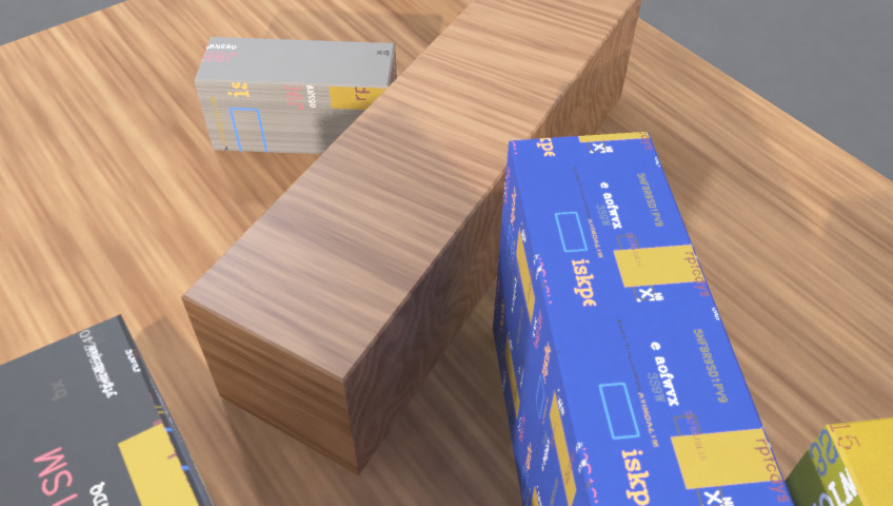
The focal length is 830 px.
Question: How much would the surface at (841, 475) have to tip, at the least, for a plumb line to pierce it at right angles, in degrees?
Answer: 90

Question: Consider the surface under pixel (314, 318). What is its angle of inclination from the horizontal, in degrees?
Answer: 0

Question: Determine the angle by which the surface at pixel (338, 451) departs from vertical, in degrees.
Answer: 0

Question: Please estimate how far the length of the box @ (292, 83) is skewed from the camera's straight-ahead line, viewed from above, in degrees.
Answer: 88

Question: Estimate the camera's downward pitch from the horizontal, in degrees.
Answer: 50

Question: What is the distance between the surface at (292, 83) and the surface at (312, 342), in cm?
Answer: 14.3

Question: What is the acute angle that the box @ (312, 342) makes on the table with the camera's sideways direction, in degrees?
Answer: 60

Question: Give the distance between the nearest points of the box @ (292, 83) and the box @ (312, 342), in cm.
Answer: 1.3

